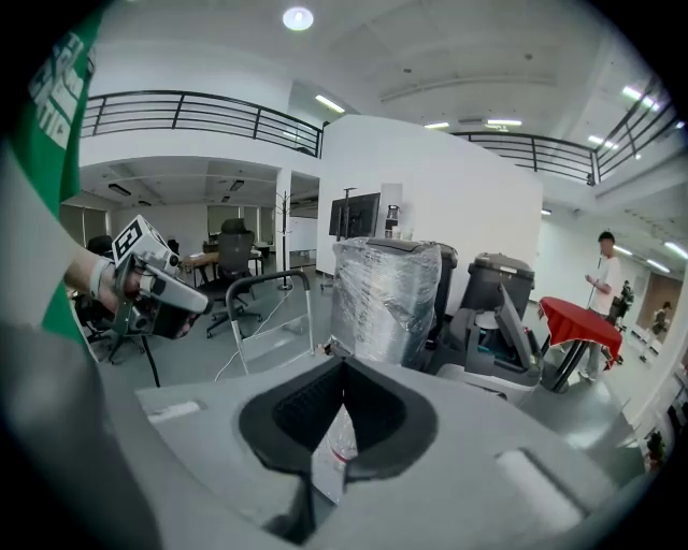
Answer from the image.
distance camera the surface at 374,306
93.6 cm.
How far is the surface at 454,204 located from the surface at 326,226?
252.0 cm.
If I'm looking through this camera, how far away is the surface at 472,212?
163.4 cm.
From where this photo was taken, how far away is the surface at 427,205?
201.6 cm.
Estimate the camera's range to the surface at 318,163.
324.4 cm.
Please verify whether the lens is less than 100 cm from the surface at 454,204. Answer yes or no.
No.
